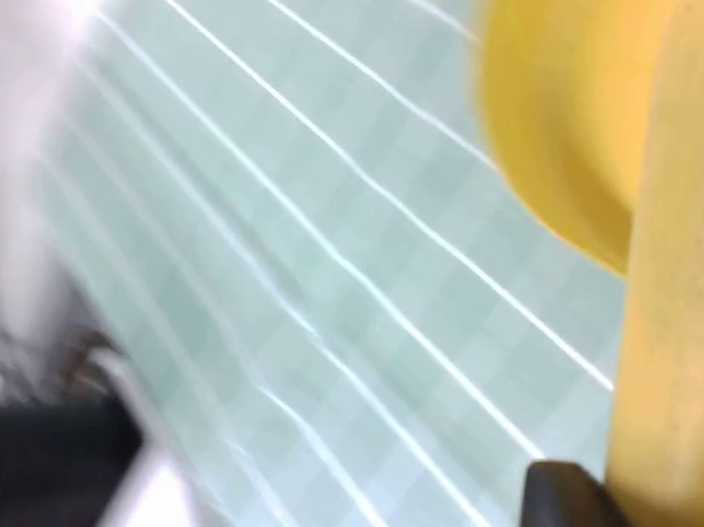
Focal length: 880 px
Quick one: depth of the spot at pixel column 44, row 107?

~0.65 m.

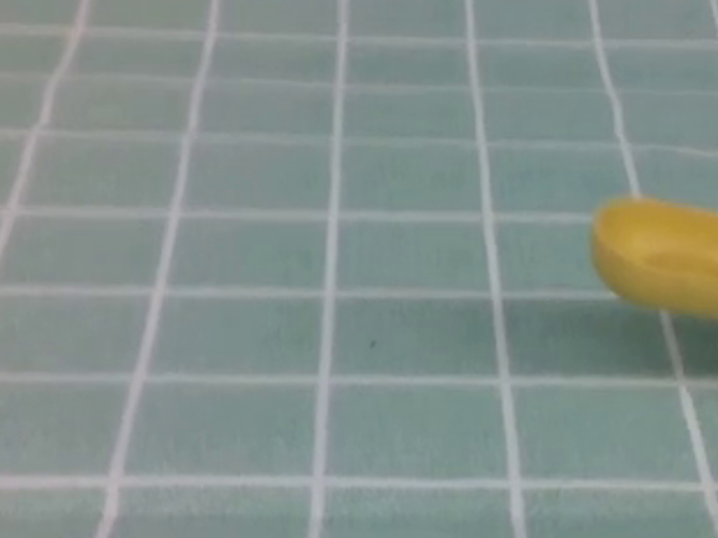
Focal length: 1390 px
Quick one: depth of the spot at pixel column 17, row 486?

~0.37 m.

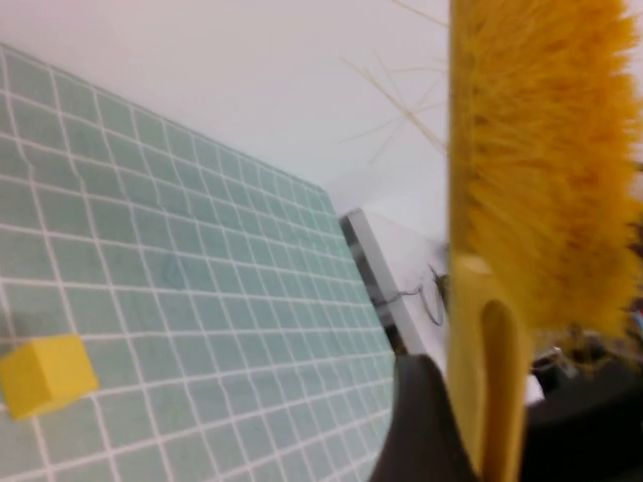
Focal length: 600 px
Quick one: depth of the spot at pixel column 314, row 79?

~0.68 m.

